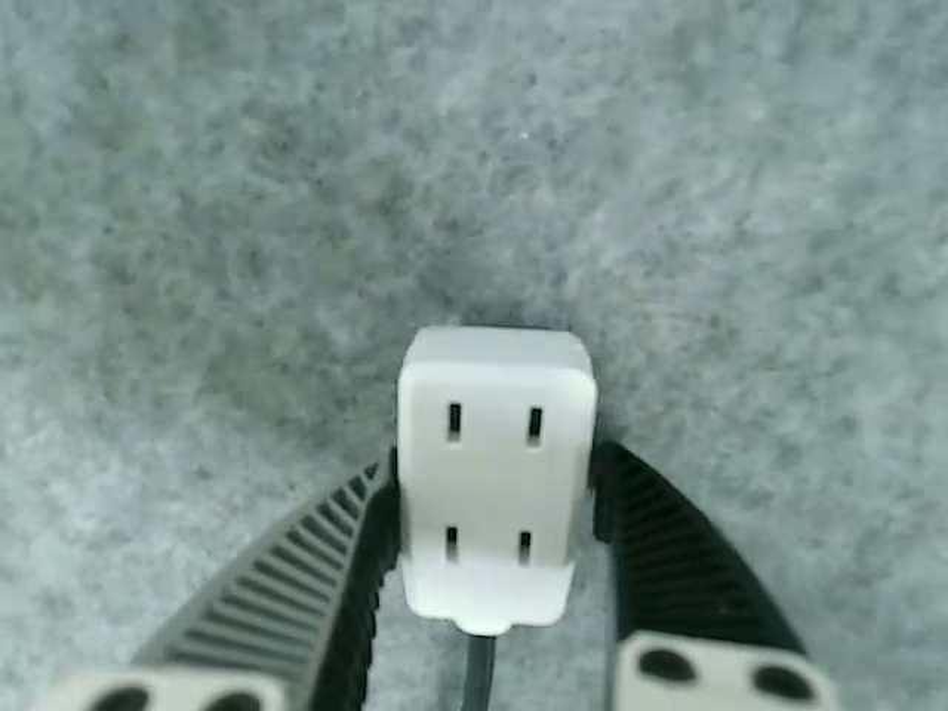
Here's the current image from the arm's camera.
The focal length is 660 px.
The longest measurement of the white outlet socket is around 2.2 inches.
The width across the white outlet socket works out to 1.2 inches.
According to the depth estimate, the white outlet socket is 3.9 inches from the camera.
